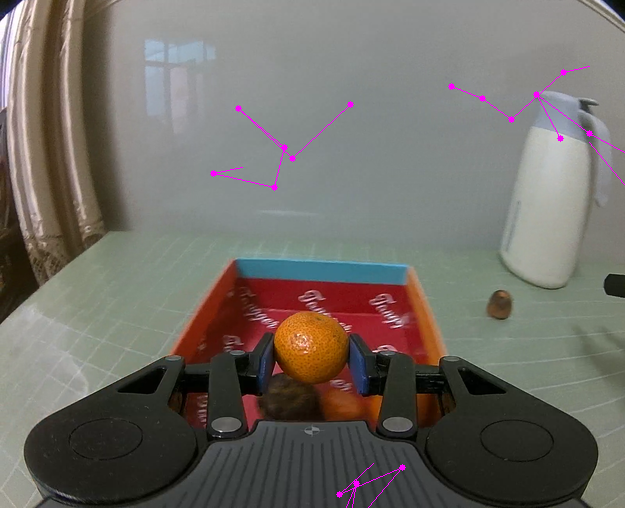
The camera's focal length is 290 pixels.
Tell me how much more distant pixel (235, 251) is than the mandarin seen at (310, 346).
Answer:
28.2 centimeters
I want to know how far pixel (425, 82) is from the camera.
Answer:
34.2 centimeters
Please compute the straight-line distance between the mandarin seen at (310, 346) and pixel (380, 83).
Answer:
39.4 centimeters
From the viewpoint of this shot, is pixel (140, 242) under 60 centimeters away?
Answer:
yes
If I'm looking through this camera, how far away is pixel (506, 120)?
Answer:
33.6 centimeters
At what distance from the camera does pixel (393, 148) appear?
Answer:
40.2 centimeters
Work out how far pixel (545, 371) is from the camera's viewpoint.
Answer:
20.1 centimeters
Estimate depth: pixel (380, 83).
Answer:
35.6 centimeters
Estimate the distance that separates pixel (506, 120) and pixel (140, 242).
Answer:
64.4 centimeters
